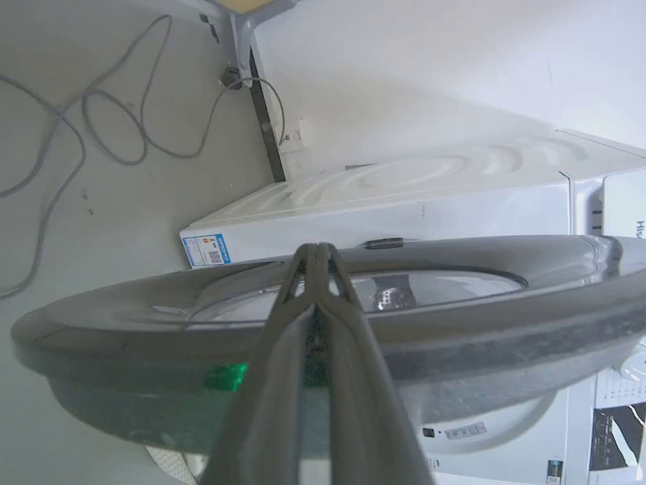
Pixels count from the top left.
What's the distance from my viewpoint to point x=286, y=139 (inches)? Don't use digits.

forty-five inches

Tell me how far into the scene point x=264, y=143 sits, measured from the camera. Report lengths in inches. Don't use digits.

forty-two inches

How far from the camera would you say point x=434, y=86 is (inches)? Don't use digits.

thirty-seven inches

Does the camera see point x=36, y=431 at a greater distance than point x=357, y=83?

no

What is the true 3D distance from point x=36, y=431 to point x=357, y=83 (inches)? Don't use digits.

forty-three inches

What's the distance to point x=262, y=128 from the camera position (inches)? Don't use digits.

forty-two inches

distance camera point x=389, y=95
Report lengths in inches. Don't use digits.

thirty-nine inches

